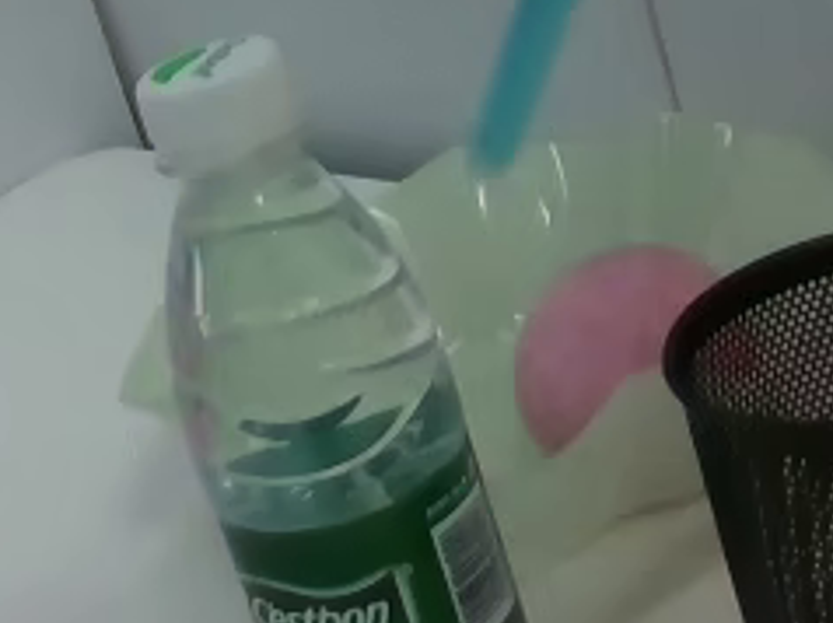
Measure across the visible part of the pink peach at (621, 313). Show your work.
Physical size ~ 6.2 cm
Edges: (522, 413), (683, 252)
Size in pixels = sqrt((683 - 522)**2 + (413 - 252)**2) = 228 px
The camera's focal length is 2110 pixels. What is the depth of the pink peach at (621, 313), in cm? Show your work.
Distance = focal length * physical size / size in pixels = 2110 * 6.2 / 228 = 57.4 cm
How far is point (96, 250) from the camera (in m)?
0.913
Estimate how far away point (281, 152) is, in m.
0.437
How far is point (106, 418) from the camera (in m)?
0.740
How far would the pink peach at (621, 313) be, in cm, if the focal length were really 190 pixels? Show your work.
Distance = focal length * physical size / size in pixels = 190 * 6.2 / 228 = 5.2 cm
